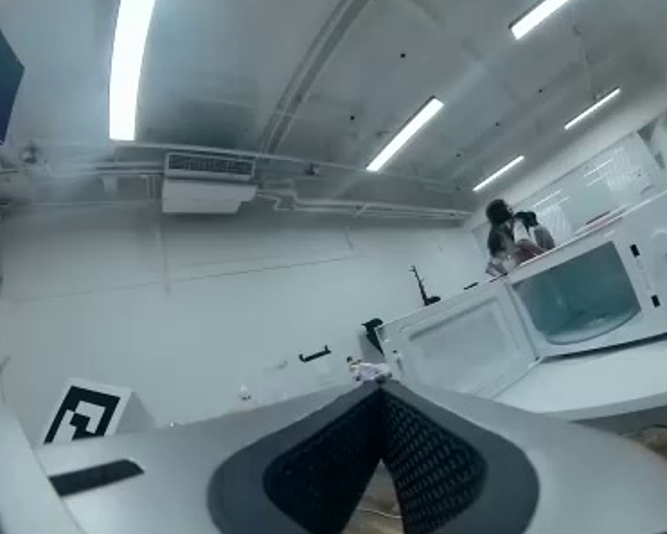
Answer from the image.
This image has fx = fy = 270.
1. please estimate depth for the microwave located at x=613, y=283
That's 0.51 m.
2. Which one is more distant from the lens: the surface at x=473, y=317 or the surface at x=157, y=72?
I'd go with the surface at x=157, y=72.
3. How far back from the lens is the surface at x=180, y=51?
I'd estimate 1.83 m.
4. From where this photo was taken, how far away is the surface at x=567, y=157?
Looks like 3.85 m.
